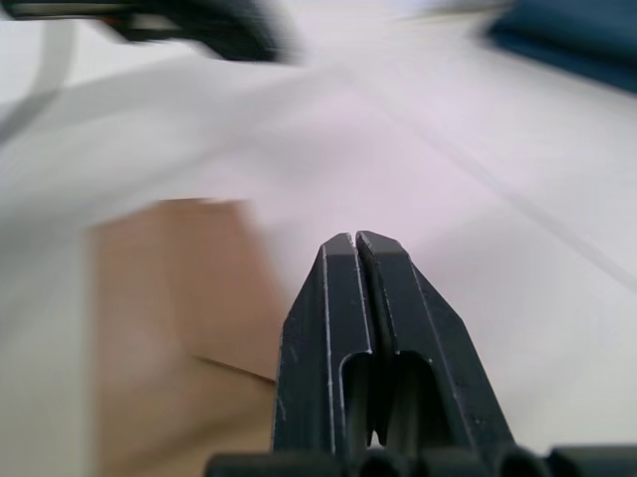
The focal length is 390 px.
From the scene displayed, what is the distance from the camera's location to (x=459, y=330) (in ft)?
0.212

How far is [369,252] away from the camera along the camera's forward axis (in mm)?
79

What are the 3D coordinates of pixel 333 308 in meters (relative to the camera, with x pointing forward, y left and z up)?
(0.066, -0.003, -0.012)

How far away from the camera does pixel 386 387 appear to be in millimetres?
62

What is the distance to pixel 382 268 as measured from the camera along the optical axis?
0.072m

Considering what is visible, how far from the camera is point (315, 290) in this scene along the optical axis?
0.072 metres

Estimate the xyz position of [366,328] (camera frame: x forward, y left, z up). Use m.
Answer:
(0.063, -0.008, -0.015)

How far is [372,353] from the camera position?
2.37 inches

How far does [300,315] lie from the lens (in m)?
0.068

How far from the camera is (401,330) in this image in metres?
0.062

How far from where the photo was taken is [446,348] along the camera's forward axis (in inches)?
2.41

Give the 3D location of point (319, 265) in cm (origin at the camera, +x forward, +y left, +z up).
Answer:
(7.8, 0.0, -0.6)
